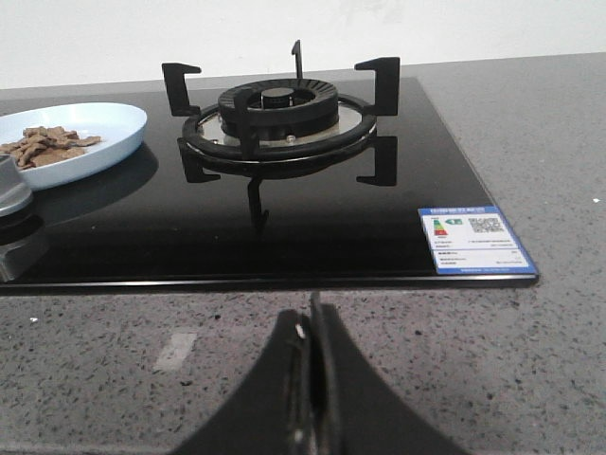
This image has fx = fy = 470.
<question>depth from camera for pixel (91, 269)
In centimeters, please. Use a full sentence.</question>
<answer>The z-distance from the camera to pixel (91, 269) is 25.7 cm.</answer>
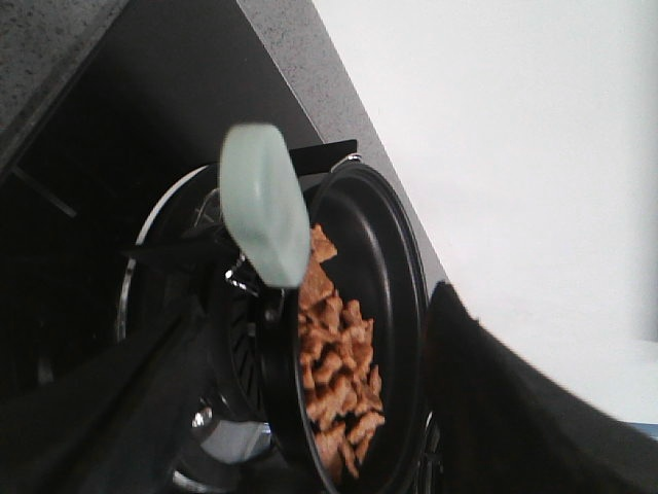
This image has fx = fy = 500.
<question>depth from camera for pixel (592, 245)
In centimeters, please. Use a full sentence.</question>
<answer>The z-distance from the camera to pixel (592, 245) is 61.1 cm.</answer>
